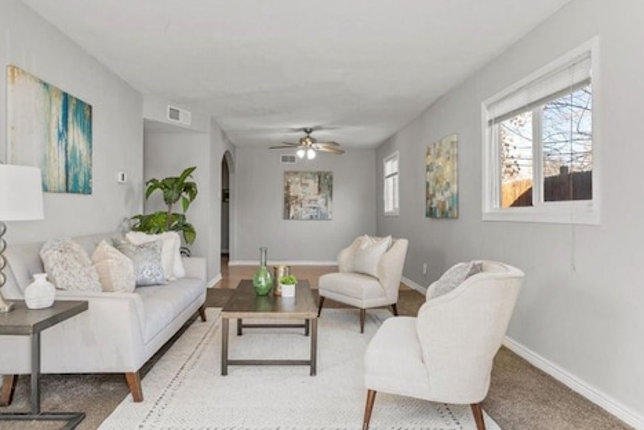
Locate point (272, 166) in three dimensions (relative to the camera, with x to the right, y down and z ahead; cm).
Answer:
(-103, -101, 921)

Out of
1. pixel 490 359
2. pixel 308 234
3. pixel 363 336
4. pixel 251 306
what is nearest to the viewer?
pixel 490 359

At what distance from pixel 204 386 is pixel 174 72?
2.92 metres

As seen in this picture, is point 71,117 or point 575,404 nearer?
point 575,404

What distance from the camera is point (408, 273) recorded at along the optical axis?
678 centimetres

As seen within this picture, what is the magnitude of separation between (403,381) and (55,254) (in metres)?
2.14

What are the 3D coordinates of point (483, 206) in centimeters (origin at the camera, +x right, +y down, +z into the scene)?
(145, -8, 417)

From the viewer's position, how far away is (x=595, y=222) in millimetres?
2692

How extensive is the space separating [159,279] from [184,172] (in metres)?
2.23

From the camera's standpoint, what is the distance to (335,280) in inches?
173

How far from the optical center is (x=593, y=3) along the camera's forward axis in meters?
2.69

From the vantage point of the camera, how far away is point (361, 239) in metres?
4.88

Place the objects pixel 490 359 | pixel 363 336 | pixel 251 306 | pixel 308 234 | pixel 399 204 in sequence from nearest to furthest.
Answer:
pixel 490 359, pixel 251 306, pixel 363 336, pixel 399 204, pixel 308 234

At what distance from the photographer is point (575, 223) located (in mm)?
2878

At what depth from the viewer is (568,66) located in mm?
2983

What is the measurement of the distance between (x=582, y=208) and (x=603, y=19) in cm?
109

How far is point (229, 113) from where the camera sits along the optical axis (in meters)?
6.00

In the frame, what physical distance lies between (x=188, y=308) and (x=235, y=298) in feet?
1.75

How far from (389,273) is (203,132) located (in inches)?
132

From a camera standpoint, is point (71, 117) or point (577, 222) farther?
point (71, 117)

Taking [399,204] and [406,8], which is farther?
[399,204]

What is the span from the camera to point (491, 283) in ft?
6.64

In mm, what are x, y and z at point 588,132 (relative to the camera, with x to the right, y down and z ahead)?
(1640, -509, 2876)
